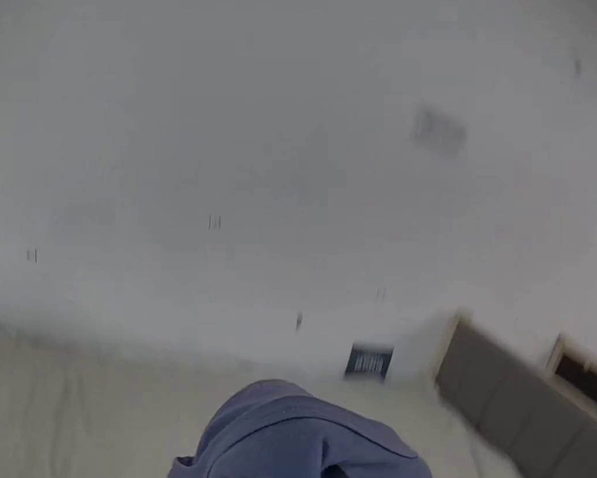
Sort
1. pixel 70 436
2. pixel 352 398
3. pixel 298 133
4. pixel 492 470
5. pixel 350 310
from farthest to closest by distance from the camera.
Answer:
pixel 350 310
pixel 298 133
pixel 352 398
pixel 492 470
pixel 70 436

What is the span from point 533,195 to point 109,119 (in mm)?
1630

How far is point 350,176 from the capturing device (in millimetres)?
1076

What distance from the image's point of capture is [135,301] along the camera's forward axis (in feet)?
3.278

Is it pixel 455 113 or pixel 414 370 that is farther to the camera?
pixel 414 370

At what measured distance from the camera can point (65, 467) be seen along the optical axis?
41.5cm

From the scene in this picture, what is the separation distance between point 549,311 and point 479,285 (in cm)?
54.2

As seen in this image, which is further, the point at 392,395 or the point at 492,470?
the point at 392,395

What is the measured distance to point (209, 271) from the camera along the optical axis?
3.391ft

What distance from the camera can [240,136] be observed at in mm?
1004

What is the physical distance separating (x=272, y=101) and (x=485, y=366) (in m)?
1.071

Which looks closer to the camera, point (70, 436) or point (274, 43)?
point (70, 436)

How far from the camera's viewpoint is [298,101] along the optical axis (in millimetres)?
1019

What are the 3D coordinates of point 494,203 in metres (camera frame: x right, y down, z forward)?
(0.770, -0.179, 1.180)

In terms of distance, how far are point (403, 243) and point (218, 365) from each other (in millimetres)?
757

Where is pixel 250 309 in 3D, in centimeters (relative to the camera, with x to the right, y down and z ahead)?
(-16.2, 23.0, 107.0)

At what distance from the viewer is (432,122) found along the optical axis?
109.9cm

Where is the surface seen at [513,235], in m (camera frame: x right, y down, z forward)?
(0.900, -0.059, 1.218)

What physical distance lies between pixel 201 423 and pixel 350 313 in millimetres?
647

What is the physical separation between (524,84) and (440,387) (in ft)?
4.353

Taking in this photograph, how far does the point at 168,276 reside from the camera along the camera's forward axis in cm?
101.1

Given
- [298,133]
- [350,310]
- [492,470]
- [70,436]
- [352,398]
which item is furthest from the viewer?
[350,310]

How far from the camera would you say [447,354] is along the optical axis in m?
1.079
